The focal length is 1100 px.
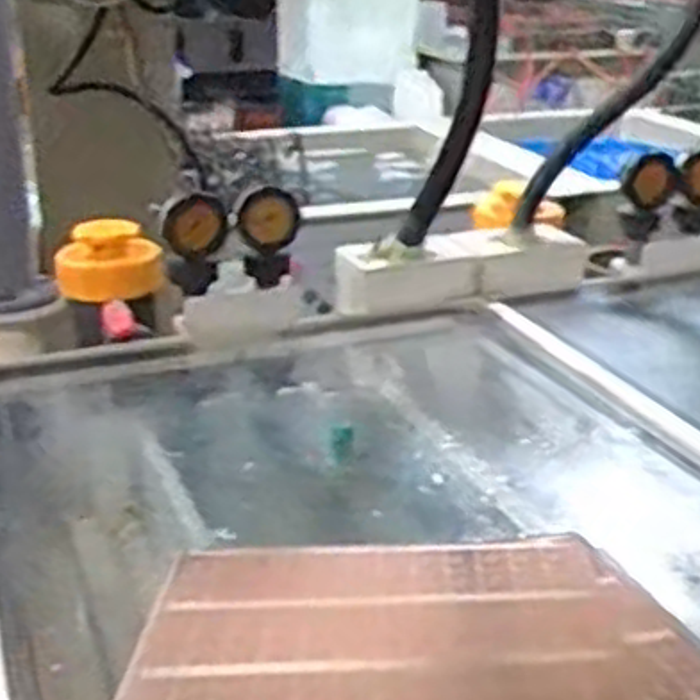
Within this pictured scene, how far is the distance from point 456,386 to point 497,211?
1.487 ft

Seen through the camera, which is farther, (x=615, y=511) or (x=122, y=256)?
(x=122, y=256)

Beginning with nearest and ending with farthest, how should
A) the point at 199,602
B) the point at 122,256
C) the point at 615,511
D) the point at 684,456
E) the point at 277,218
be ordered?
the point at 199,602 < the point at 615,511 < the point at 684,456 < the point at 277,218 < the point at 122,256

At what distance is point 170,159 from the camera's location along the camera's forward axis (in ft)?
8.129

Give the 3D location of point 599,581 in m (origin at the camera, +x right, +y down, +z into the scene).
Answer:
(0.175, 0.162, 0.763)

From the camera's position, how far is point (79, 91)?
2.280 m

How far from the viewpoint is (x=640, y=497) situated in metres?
0.934

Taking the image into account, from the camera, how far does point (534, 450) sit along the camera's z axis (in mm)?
1021

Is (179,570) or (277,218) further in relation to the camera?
(277,218)

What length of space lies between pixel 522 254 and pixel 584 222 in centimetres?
153.9

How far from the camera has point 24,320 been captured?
1.258m

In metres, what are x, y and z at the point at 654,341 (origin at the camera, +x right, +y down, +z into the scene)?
(0.363, -0.009, 1.305)

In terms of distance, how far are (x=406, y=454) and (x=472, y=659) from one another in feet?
1.137

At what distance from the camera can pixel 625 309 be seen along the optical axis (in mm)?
1385

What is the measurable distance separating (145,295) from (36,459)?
411 mm

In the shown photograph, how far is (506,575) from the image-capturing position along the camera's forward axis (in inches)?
30.60

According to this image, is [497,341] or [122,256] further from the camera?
[122,256]

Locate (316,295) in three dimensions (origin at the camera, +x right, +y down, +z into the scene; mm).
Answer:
(-40, -66, 1362)

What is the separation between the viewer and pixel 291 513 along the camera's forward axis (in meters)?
1.028

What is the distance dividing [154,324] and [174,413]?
268mm

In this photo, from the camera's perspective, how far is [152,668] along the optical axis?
2.203 feet

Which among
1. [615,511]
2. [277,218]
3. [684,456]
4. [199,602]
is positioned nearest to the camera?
[199,602]

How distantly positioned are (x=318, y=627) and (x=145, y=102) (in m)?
1.811
